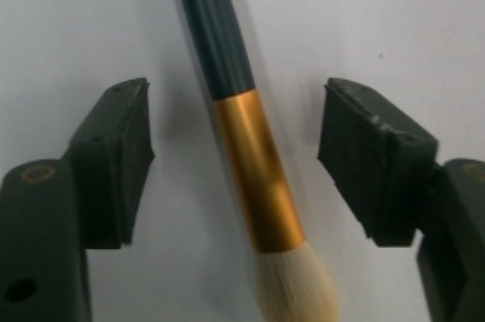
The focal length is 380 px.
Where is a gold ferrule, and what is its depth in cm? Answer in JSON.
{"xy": [265, 199], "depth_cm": 10.2}
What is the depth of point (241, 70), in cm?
10.1
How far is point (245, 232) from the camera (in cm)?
11.5
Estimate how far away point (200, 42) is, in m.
0.102
